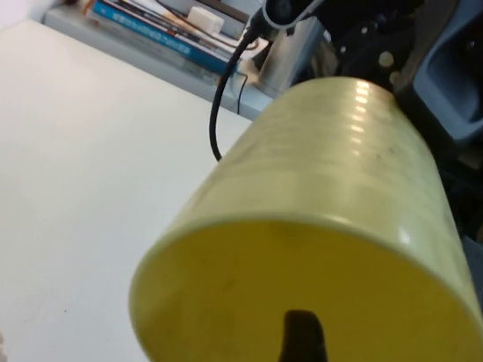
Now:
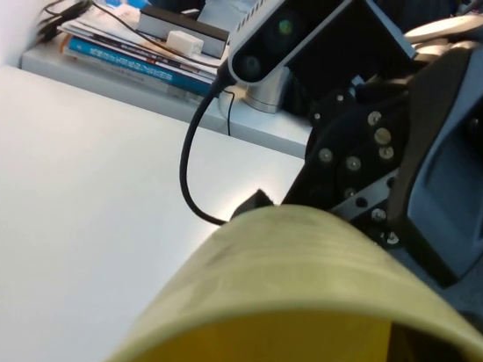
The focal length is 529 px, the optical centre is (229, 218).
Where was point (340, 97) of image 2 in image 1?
[364, 30]
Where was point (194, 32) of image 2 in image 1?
[216, 11]
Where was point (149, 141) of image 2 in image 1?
[161, 109]
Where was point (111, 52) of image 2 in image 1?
[133, 19]
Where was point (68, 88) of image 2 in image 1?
[87, 50]
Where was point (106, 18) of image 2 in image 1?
out of view
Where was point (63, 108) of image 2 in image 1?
[81, 67]
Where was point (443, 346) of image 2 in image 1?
on the gripper
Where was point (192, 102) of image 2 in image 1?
[206, 79]
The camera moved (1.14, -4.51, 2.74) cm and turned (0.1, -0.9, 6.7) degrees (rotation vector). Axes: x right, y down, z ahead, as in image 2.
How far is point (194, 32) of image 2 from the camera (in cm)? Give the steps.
Same point in image 1: (216, 11)
Lens distortion: small
Corrected for the turn = (216, 11) rotated by (-0.1, 0.9, -6.7) degrees = (200, 15)
Parallax in y = 15 - 32 = -17 px
Pixels from centre = 15 - 218 = -203 px
Depth = (focal length × move down - pixels from centre × move ahead) / parallax = (529 × (-4.51) - (-203) × 2.74) / (-17) = (-2385.79 - (-556.22)) / (-17) = -1829.57 / (-17) = 107.6 cm
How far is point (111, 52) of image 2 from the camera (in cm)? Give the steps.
Same point in image 1: (133, 19)
Lens distortion: small
Corrected for the turn = (133, 19) rotated by (-0.1, 0.9, -6.7) degrees = (119, 33)
Parallax in y = 33 - 52 = -19 px
Pixels from centre = 33 - 218 = -185 px
Depth = (focal length × move down - pixels from centre × move ahead) / parallax = (529 × (-4.51) - (-185) × 2.74) / (-19) = (-2385.79 - (-506.9)) / (-19) = -1878.89 / (-19) = 98.9 cm
